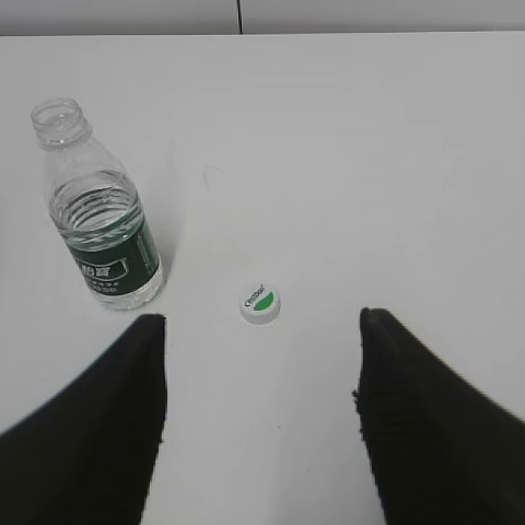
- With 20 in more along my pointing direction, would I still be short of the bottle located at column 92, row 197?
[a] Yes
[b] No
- b
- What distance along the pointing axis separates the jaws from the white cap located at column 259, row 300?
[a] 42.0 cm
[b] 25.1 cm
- b
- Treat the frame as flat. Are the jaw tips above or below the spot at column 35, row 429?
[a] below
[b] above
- b
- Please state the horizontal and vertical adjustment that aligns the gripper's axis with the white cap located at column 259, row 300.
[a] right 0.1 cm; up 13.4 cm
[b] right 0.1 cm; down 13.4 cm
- b
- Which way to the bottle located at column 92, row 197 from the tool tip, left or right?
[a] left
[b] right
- a
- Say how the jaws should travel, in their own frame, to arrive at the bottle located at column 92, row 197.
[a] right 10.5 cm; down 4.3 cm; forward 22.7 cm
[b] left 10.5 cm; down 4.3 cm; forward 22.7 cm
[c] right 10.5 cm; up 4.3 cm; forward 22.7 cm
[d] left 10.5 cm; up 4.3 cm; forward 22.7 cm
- b
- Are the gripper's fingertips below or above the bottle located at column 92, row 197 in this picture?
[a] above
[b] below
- b
